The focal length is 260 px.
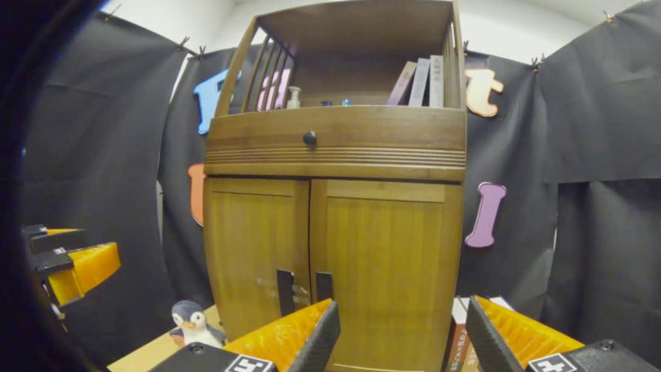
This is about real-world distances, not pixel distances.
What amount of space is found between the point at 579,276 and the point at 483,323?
964 mm

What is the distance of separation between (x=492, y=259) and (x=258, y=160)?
974mm

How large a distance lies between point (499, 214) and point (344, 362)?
34.05 inches

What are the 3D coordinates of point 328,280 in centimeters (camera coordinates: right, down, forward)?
(-1.2, 19.3, 44.2)

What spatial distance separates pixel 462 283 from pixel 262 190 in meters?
0.903

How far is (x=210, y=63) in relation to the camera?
3.568 ft

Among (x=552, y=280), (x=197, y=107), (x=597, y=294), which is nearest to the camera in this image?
(x=597, y=294)

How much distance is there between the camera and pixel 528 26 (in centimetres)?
89.8

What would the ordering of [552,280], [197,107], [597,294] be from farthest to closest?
[197,107], [552,280], [597,294]

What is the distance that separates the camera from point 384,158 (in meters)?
0.442

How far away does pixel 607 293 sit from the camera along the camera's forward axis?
352 mm

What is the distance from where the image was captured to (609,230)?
413 millimetres

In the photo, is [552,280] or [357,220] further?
[552,280]

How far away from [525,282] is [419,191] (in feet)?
2.967

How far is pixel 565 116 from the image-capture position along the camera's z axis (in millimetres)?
678

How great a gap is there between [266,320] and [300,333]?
1.658 feet

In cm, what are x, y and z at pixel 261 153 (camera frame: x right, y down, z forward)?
(-14.4, -7.4, 51.0)

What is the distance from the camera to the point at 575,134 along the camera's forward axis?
0.617 m

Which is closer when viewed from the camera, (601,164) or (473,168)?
(601,164)

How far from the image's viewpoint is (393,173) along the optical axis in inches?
17.12

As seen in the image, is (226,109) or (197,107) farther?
(197,107)

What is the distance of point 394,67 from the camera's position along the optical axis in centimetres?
83.6

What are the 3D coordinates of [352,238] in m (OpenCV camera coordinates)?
(0.039, 0.108, 0.459)
